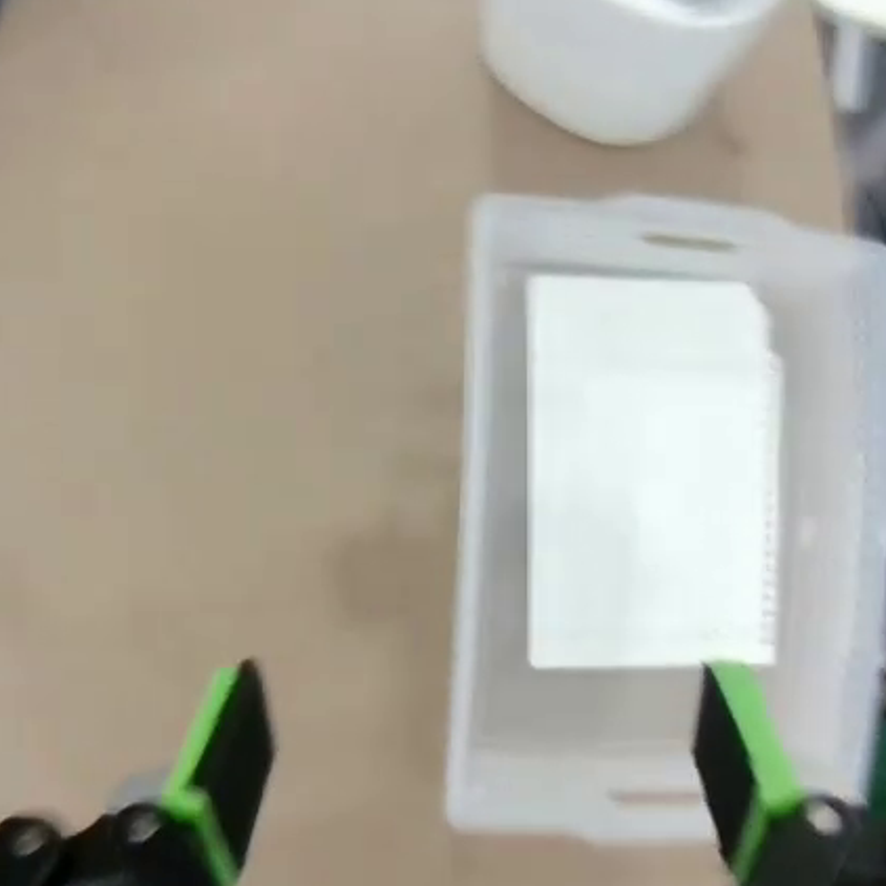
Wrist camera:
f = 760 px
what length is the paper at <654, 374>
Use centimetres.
21.1 centimeters
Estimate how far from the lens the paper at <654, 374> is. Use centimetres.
40.4 centimeters
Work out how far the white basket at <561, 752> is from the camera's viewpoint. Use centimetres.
40.1 centimeters
